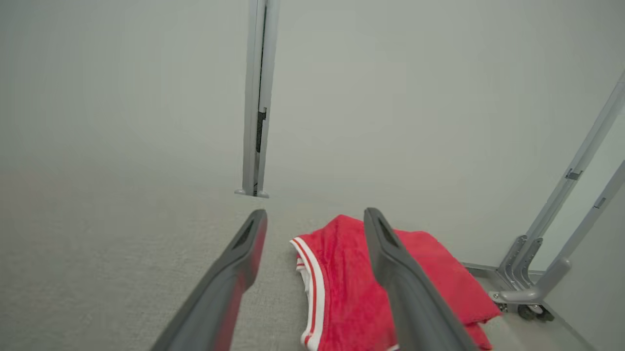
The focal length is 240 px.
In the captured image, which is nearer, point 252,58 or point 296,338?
point 296,338

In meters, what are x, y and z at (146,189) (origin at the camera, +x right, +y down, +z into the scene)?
(-0.280, 0.027, 0.401)

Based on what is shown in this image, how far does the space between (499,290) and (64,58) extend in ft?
4.664

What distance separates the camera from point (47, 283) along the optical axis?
0.745 feet

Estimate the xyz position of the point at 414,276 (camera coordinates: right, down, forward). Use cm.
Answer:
(3.1, 3.1, 7.2)

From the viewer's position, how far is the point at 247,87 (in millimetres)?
564

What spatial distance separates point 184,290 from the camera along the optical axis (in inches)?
9.93

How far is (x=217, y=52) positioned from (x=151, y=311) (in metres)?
0.513

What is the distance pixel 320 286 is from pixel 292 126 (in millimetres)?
433

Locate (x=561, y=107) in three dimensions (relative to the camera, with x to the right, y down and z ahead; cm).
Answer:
(69.0, -18.3, 62.5)

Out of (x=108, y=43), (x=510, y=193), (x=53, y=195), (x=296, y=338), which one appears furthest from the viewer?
(x=510, y=193)

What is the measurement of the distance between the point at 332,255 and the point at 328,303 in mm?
57

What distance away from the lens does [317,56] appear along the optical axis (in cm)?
54.7

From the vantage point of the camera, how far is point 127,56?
52.6 centimetres

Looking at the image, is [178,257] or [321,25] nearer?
[178,257]

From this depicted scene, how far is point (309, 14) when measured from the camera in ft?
1.688

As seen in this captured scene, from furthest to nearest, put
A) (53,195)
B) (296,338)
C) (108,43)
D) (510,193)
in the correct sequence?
(510,193) > (108,43) > (53,195) > (296,338)

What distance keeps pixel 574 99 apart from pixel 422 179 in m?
0.467

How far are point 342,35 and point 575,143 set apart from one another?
2.481 feet

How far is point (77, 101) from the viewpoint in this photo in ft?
1.829

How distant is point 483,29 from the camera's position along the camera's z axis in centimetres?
53.7

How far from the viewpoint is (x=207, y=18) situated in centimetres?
50.1

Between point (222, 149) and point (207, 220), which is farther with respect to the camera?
point (222, 149)
